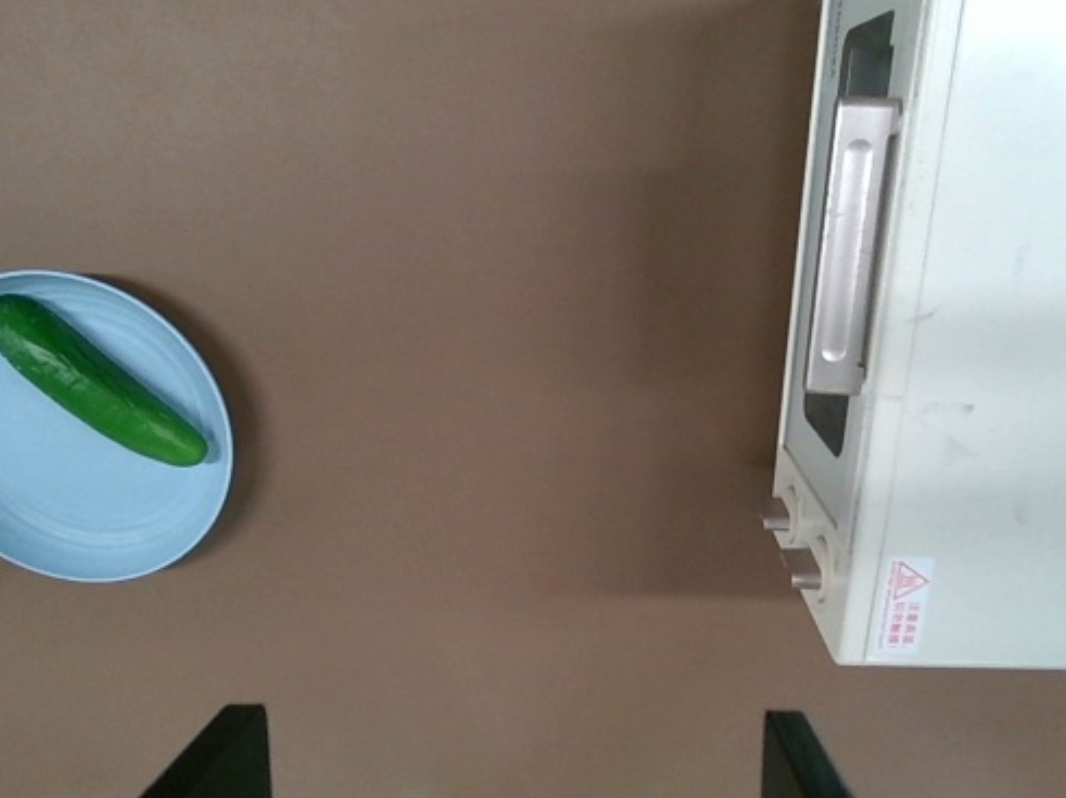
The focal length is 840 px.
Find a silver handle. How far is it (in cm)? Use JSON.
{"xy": [866, 122], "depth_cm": 36.3}
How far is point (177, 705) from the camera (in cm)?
67.1
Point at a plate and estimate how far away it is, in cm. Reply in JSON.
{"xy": [75, 507], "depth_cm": 61.0}
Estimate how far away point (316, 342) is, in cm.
58.2
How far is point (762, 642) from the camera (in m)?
0.66
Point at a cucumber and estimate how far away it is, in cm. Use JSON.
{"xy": [35, 340], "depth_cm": 53.9}
